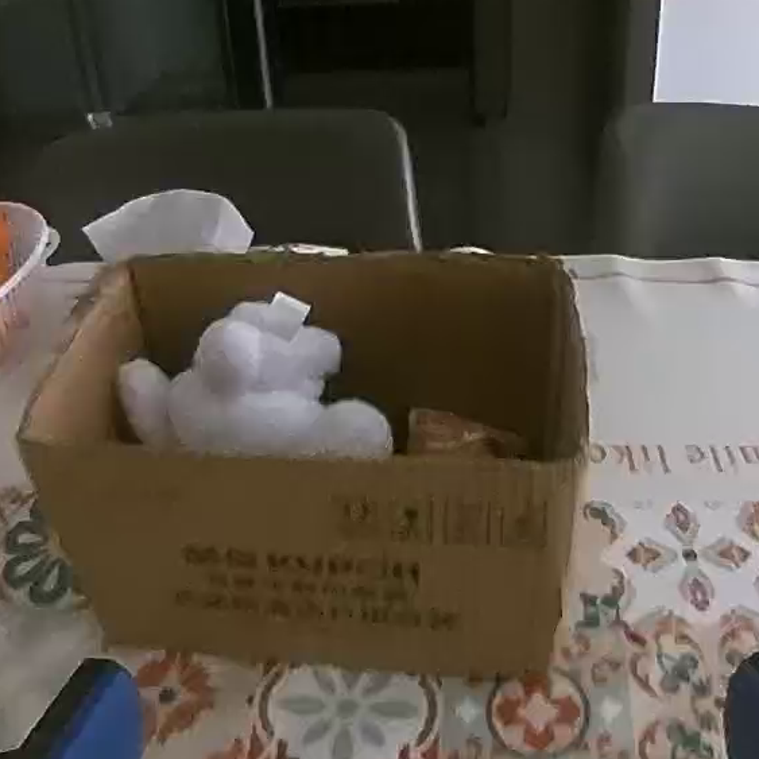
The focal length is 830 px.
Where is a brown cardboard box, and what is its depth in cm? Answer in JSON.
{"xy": [312, 549], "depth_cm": 33.7}
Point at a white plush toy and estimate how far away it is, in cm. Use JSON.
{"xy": [258, 394], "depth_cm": 38.3}
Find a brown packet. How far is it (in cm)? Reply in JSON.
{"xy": [453, 434], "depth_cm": 45.6}
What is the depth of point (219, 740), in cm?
37.5
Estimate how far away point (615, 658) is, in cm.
40.7
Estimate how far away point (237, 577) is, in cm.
35.7
